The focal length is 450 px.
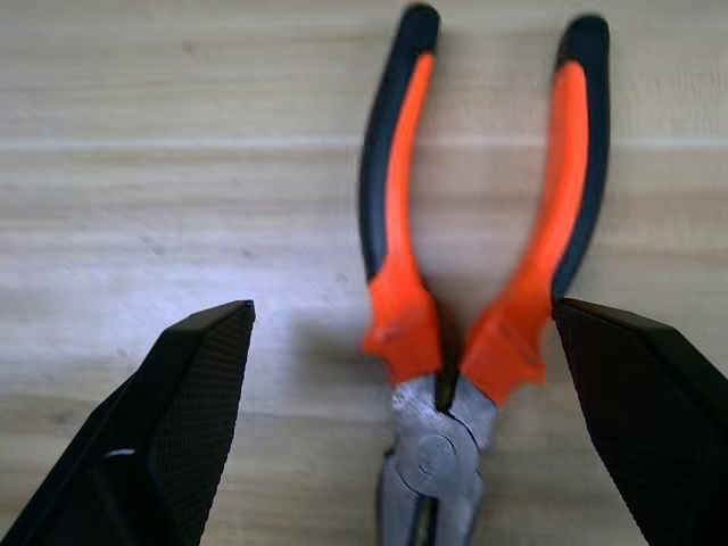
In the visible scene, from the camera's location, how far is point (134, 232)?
14.6 centimetres

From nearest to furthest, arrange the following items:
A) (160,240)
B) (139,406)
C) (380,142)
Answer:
(139,406), (380,142), (160,240)

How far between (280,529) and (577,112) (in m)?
0.14

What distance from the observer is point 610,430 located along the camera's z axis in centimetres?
8.0

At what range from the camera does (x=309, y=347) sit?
136mm

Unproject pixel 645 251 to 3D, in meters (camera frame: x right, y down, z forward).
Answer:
(0.083, -0.006, 0.129)

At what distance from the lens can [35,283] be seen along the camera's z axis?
0.481ft

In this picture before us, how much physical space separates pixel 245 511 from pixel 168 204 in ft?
0.32

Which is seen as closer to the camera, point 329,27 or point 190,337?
point 190,337

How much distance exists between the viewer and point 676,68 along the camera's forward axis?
0.14 m

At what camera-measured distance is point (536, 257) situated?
0.376 feet

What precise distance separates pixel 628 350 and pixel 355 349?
76 millimetres

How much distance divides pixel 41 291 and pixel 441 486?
0.452ft

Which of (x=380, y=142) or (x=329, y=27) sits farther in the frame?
(x=329, y=27)

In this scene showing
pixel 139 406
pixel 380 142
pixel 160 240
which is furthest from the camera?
pixel 160 240

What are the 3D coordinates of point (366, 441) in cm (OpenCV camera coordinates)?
(0.3, 4.9, 13.0)

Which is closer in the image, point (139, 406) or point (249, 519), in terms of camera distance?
point (139, 406)

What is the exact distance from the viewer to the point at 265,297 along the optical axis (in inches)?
5.48

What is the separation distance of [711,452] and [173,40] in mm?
182

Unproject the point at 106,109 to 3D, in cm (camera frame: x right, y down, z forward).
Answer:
(-8.7, -5.7, 15.5)

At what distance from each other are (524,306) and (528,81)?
0.07 metres

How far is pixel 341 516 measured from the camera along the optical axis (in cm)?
12.9

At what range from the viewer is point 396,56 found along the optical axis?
0.13 metres
